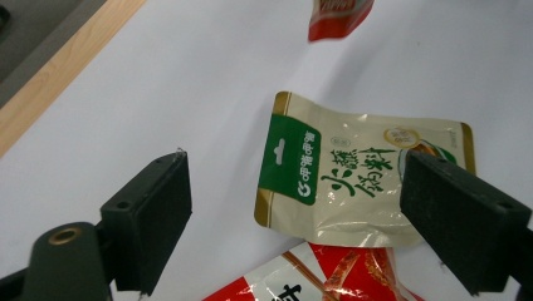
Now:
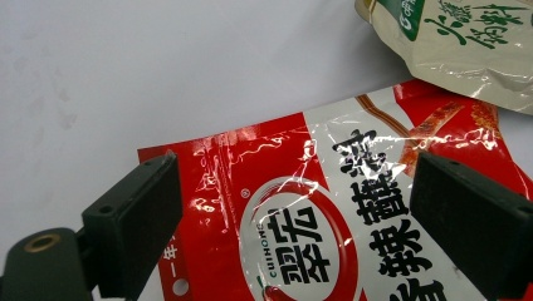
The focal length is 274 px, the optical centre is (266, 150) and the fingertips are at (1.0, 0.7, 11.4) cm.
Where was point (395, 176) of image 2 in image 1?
out of view
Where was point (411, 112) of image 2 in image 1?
[323, 264]
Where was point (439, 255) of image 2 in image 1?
out of view
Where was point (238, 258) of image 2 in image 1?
out of view
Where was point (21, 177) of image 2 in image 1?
out of view
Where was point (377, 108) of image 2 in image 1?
[300, 260]
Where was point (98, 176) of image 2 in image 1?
out of view
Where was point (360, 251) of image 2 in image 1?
out of view
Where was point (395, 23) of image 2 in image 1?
[294, 202]
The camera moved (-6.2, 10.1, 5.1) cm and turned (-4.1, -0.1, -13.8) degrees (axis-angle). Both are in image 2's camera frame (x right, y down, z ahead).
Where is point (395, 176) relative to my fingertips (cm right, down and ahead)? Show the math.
Match in image 1: out of view, so can't triangulate
Depth ~ 15.3 cm
Right of the camera = (x - centre x) * depth / focal length = (395 - 266) * 15.3 / 274 = 7.2 cm
Down from the camera = (y - centre y) * depth / focal length = (176 - 150) * 15.3 / 274 = 1.5 cm
Offset = (right, down, depth) - fingertips = (7.2, 1.5, 15.3) - (1.0, 0.7, 11.4) = (6.2, 0.8, 3.9) cm
If I closed now, would that point be between the fingertips? no
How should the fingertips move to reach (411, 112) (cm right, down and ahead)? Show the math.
Match in image 1: (323, 264)
Lens distortion: small
Without the rotation = (323, 264) rotated by (4.1, 0.1, 13.8) degrees = (296, 252)
Parallax in y = 252 - 112 = 140 px
Pixels from centre = 252 - 150 = 102 px
Depth = (focal length * move down - pixels from centre * move ahead) / parallax = (274 * 10.1 - 102 * 5.1) / 140 = (2767.4 - 520.2) / 140 = 2247.2 / 140 = 16.1 cm
Right of the camera = (x - centre x) * depth / focal length = (411 - 266) * 16.1 / 274 = 8.5 cm
Down from the camera = (y - centre y) * depth / focal length = (112 - 150) * 16.1 / 274 = -2.2 cm
Offset = (right, down, depth) - fingertips = (8.5, -2.2, 16.1) - (1.0, 0.7, 11.4) = (7.5, -2.9, 4.7) cm
If I closed now, would that point be between the fingertips? no
